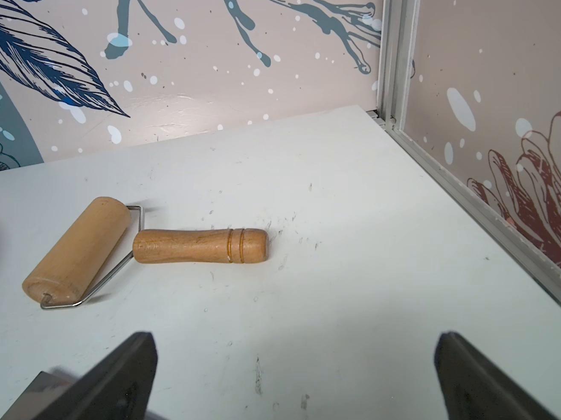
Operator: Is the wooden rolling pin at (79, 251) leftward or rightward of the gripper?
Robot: left
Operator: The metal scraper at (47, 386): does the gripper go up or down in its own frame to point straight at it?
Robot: down
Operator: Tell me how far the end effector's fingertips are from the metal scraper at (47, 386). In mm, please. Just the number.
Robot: 213
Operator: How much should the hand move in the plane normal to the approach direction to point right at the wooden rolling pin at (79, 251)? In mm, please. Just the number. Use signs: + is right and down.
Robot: (-190, 74)
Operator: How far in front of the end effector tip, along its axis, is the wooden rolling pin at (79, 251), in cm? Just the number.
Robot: 13.5
